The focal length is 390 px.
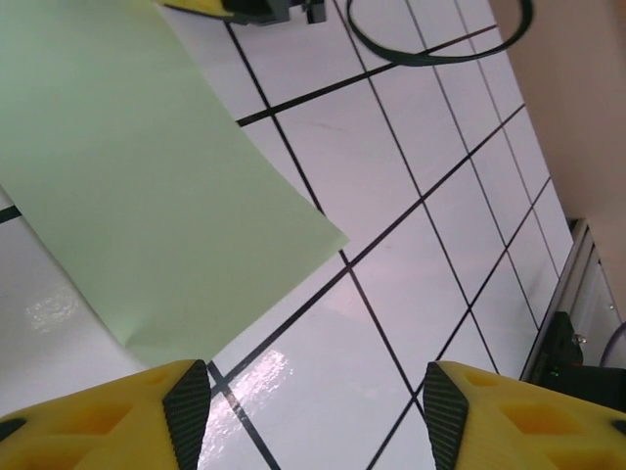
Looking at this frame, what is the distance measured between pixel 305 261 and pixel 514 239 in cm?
27.9

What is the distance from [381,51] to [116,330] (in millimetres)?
262

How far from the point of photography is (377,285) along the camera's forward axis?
247 mm

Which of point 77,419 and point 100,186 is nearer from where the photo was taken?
point 77,419

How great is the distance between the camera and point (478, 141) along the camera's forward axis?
1.236ft

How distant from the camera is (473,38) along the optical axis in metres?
0.408

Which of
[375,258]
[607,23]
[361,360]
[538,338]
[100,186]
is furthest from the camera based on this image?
[607,23]

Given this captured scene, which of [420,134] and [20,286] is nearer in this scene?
[20,286]

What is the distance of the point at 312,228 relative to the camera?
0.219 metres

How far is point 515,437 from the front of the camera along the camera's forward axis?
0.058 metres

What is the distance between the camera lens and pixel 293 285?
0.204 metres

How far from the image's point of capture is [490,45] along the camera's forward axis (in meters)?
0.436

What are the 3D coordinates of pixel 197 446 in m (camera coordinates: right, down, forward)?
(-0.026, 0.047, 0.087)

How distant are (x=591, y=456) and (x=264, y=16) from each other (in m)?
0.179

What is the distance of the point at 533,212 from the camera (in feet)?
1.449

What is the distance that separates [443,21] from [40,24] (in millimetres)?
344

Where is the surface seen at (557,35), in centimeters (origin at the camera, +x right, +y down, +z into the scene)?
(31.8, -26.1, 49.6)

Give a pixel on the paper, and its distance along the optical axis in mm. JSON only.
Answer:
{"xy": [147, 176], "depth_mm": 163}

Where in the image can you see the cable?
(427, 60)
